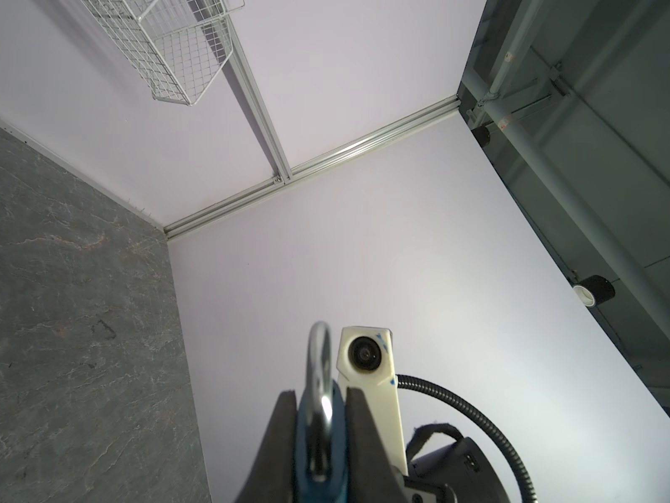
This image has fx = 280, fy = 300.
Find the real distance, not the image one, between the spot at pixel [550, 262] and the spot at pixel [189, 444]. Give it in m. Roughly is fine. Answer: 0.92m.
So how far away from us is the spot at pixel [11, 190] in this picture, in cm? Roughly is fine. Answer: 38cm.
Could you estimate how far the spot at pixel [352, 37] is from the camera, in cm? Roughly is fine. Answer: 57cm.
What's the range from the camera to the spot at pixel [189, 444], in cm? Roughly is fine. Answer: 56cm.
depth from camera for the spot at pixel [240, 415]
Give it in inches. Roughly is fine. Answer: 26in.
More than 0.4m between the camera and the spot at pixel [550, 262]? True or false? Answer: True.
